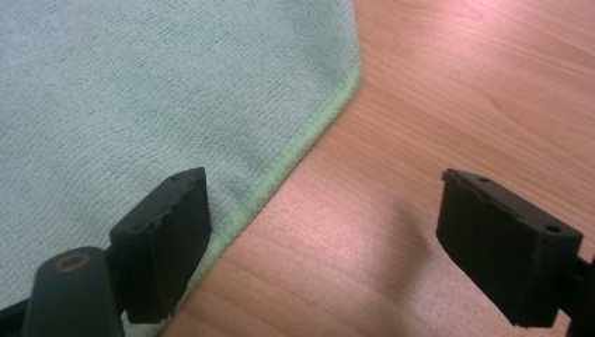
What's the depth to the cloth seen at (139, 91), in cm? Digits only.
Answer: 12.1
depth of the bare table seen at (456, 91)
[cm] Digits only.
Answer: 13.6
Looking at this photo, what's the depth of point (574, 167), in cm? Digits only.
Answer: 12.6
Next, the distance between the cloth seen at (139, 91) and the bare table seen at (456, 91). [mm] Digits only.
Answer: 135
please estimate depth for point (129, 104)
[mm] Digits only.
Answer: 118
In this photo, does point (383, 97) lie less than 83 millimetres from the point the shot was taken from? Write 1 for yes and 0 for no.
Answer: 0
